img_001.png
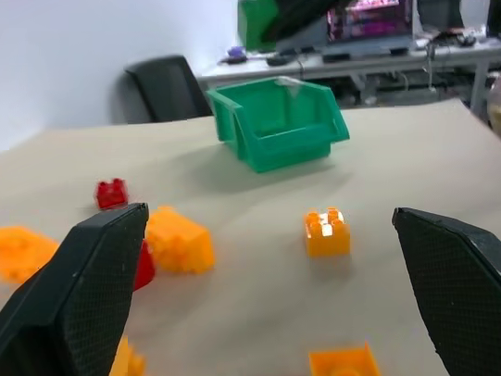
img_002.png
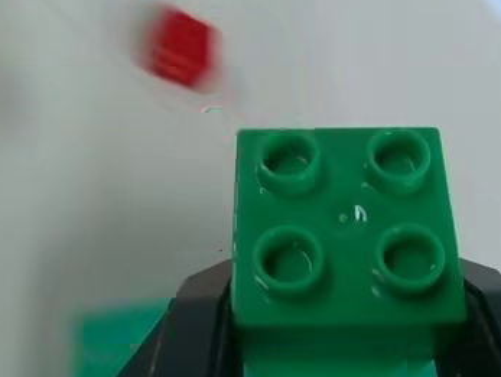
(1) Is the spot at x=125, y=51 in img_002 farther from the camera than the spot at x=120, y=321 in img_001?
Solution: yes
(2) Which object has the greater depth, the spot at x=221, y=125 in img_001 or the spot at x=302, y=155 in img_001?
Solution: the spot at x=221, y=125 in img_001
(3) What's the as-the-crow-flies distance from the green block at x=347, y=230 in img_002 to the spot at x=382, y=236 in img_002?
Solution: roughly 0.2 inches
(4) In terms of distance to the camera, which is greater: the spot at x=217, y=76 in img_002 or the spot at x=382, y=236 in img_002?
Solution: the spot at x=217, y=76 in img_002
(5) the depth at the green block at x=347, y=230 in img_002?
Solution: roughly 3.1 inches
